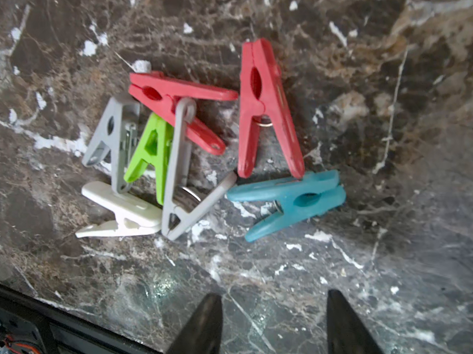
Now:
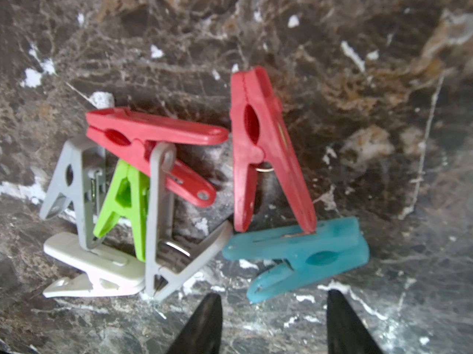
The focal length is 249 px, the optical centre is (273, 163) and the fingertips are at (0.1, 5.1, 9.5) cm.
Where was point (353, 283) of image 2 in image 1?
[334, 232]
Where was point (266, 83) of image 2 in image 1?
[269, 51]
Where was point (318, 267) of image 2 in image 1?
[303, 208]
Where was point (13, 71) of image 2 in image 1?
[75, 43]
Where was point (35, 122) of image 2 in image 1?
[87, 85]
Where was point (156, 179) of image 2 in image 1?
[179, 127]
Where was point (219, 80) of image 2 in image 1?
[234, 51]
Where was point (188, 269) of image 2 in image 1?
[197, 209]
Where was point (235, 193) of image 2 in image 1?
[240, 143]
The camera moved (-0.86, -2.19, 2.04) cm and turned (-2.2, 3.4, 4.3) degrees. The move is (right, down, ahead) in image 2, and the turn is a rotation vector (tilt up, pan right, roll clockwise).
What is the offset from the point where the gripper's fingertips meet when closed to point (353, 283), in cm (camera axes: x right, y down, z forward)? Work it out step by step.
In image 1: (334, 232)
Lens distortion: small
Without the rotation = (334, 232) rotated by (2.2, -3.4, -4.3) degrees = (323, 217)
Shift in y = 217 − 283 = -66 px
Pixels from centre = 217 − 163 = 54 px
Depth = (focal length × move down − pixels from centre × move ahead) ÷ shift = (249 × (-2.19) − 54 × 2.04) ÷ (-66) = (-545.31 − 110.16) ÷ (-66) = -655.47 ÷ (-66) = 9.9 cm
Right of the camera ≈ 3.2 cm
Down from the camera ≈ 4.5 cm
From the fingertips = (right, down, depth) − fingertips = (3.2, 4.5, 9.9) − (0.1, 5.1, 9.5) = (3.1, -0.6, 0.4) cm
Would the fingertips close on that exact spot? maybe
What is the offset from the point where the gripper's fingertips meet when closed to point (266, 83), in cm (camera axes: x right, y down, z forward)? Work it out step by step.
In image 1: (269, 51)
Lens distortion: small, but non-square pixels can throw off triangulation
Estimated depth ≈ 7.8 cm
Right of the camera = (x − centre x) × depth ÷ focal length = (266 − 273) × 7.8 ÷ 249 = -0.2 cm
Down from the camera = (y − centre y) × depth ÷ focal length = (83 − 163) × 7.8 ÷ 249 = -2.5 cm
From the fingertips = (right, down, depth) − fingertips = (-0.2, -2.5, 7.8) − (0.1, 5.1, 9.5) = (-0.3, -7.6, -1.7) cm
Would the fingertips close on that exact spot? no
